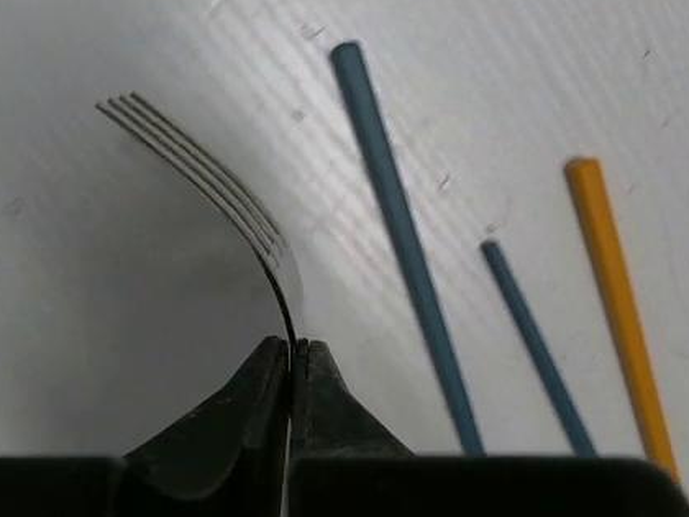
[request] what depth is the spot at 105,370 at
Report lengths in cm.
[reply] approx. 16.1 centimeters
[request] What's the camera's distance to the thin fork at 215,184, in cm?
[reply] approx. 15.8 centimeters
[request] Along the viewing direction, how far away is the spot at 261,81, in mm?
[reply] approx. 156 millimeters
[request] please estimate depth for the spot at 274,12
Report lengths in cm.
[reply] approx. 15.4 centimeters
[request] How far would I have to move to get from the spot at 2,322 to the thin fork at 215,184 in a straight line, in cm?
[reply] approx. 6.3 centimeters
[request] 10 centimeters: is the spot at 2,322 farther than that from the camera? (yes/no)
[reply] yes
